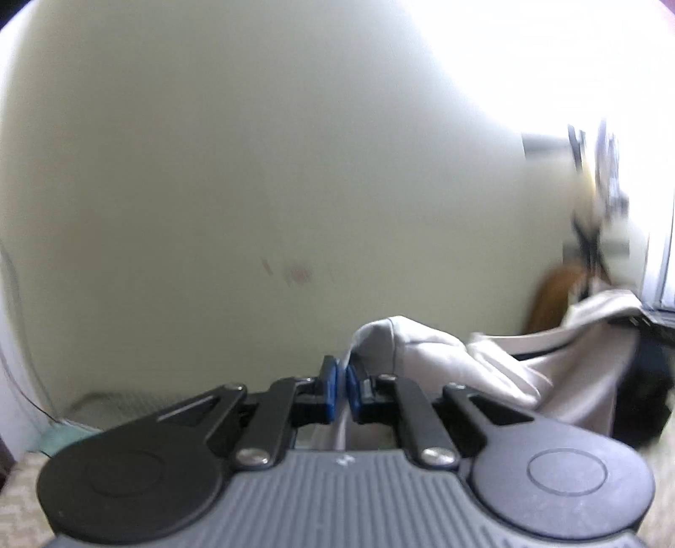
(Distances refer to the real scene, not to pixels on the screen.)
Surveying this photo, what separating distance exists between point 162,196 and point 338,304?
27.7cm

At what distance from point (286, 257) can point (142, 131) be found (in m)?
0.266

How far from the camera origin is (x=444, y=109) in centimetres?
35.0

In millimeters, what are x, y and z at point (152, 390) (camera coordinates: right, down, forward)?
(-313, 167, 414)

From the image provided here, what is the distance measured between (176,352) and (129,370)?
0.336 ft

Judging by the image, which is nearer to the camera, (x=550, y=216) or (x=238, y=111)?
(x=238, y=111)

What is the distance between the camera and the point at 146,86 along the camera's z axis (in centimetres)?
28.0

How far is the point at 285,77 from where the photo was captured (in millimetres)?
313

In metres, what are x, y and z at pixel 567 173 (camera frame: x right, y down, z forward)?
(0.356, -0.184, 0.378)

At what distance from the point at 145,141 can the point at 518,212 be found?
0.524m

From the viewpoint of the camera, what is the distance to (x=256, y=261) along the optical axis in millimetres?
388

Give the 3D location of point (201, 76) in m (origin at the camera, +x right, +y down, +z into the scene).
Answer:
(-0.182, -0.267, 0.292)

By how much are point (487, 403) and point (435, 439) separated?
2.8cm

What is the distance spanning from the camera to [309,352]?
0.428 metres

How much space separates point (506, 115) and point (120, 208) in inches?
21.83

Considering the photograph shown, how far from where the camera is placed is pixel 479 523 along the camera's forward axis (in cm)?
3.8

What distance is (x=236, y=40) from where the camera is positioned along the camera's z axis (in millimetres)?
283

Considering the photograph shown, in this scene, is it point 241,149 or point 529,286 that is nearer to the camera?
point 241,149

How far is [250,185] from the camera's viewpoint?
0.356 meters

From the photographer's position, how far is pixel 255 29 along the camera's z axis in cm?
28.2

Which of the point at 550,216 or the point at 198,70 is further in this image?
the point at 550,216
